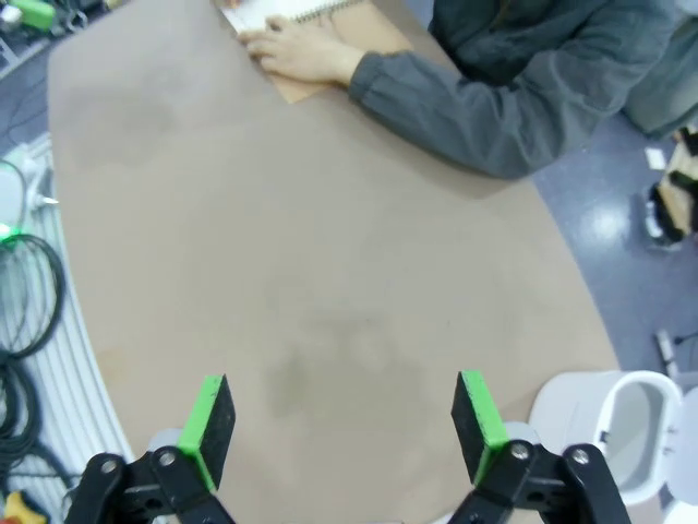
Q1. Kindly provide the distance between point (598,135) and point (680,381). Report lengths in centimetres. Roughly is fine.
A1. 120 cm

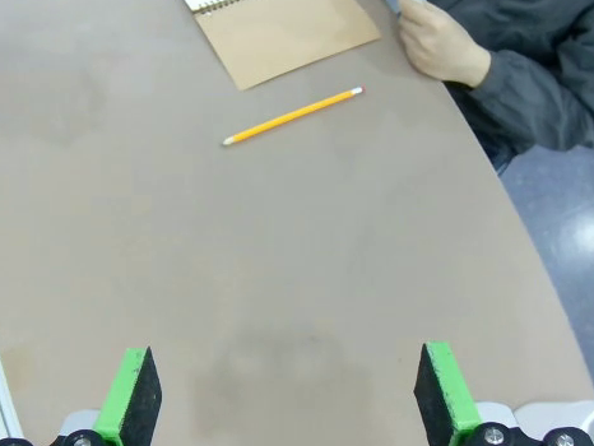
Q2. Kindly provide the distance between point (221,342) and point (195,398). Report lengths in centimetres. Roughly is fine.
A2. 6 cm

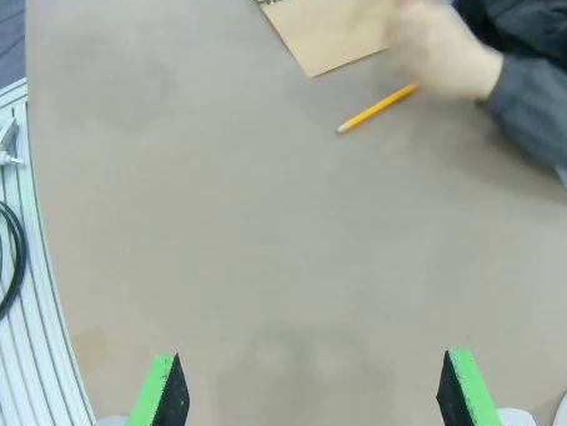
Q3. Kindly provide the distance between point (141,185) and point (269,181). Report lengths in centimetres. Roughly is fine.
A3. 14 cm

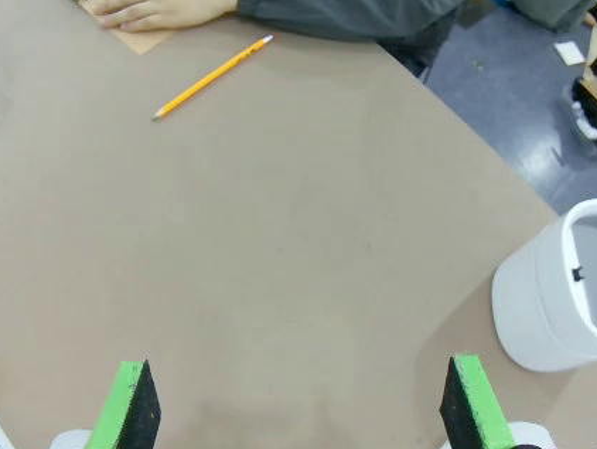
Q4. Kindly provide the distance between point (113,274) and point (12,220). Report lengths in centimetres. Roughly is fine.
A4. 13 cm

